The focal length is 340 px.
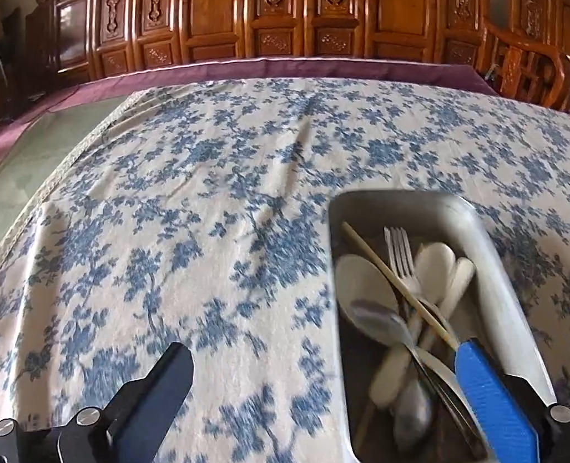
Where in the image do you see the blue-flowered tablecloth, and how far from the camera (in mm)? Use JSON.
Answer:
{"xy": [214, 227], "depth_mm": 323}

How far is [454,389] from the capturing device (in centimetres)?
16.7

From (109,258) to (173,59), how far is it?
46.24 inches

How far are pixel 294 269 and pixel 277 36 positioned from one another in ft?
3.701

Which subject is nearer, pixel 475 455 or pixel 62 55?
pixel 475 455

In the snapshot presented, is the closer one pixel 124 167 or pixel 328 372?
pixel 328 372

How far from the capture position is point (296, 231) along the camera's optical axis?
311mm

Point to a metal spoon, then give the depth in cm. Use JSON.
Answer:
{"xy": [384, 322], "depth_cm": 20.8}

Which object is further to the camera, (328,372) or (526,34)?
(526,34)

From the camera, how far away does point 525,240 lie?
28.5 centimetres

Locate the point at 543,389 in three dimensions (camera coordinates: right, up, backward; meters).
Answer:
(0.143, -0.089, -0.135)

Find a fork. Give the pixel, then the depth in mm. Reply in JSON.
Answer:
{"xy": [399, 250], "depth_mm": 249}

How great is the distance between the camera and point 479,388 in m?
0.086

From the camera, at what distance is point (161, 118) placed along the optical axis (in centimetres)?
52.7

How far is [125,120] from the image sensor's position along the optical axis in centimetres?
51.9

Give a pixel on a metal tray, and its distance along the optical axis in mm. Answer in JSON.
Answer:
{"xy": [503, 293], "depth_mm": 192}

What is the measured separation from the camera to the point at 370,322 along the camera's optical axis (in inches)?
8.08

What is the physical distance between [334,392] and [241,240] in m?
0.158

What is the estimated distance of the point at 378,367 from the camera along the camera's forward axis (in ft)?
0.628

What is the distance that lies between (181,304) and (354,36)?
3.826 ft

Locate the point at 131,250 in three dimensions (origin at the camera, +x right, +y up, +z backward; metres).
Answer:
(-0.149, -0.017, -0.307)

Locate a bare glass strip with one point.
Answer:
(14,188)
